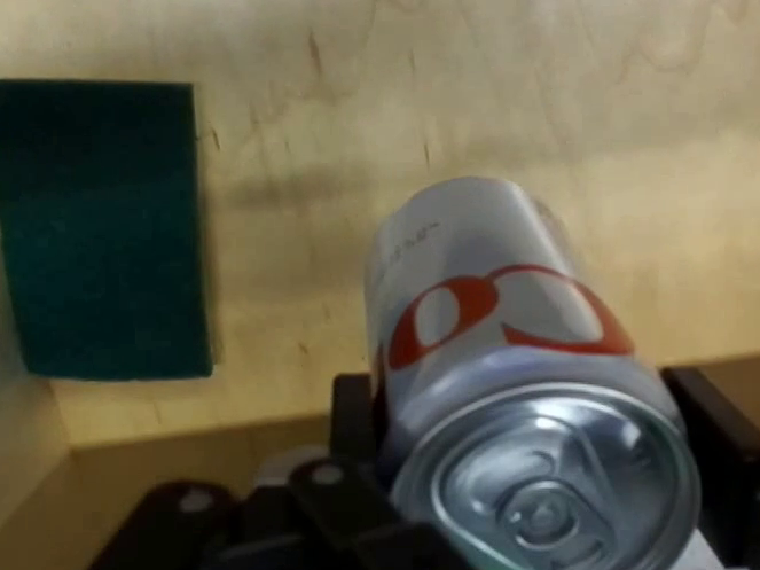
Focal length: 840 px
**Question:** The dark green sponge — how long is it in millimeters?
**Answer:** 111 mm.

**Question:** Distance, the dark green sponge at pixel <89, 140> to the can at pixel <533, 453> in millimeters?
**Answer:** 215 mm.

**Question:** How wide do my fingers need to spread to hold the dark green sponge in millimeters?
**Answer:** 72 mm.

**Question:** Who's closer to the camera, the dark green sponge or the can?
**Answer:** The can.

